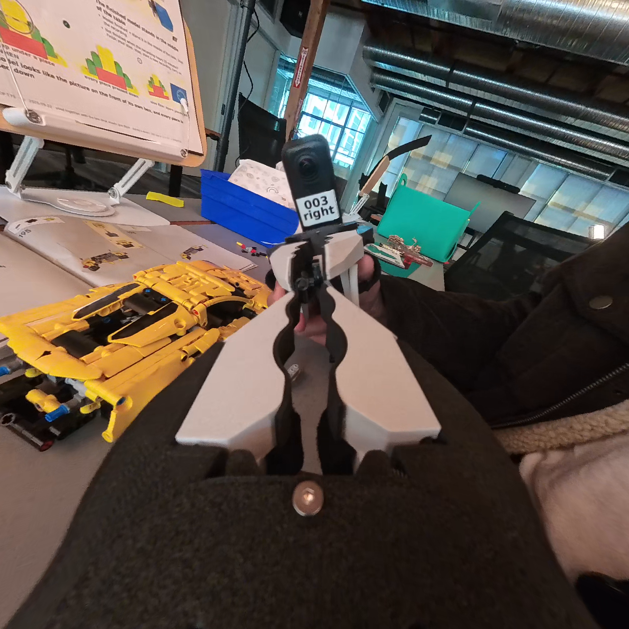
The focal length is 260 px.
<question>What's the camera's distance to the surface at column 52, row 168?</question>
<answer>Roughly 2.04 metres.</answer>
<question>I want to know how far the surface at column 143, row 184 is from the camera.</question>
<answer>Roughly 2.89 metres.</answer>
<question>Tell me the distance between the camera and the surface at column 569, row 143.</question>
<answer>Roughly 4.32 metres.</answer>
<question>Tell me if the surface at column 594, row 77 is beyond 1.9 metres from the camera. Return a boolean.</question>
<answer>True</answer>
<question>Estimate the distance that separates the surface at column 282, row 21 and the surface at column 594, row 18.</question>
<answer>Roughly 4.38 metres.</answer>
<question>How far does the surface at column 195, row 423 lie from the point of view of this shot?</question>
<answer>Roughly 0.07 metres.</answer>
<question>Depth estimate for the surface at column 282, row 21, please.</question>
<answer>Roughly 4.43 metres.</answer>
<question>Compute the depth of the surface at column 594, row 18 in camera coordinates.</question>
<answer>Roughly 2.21 metres.</answer>
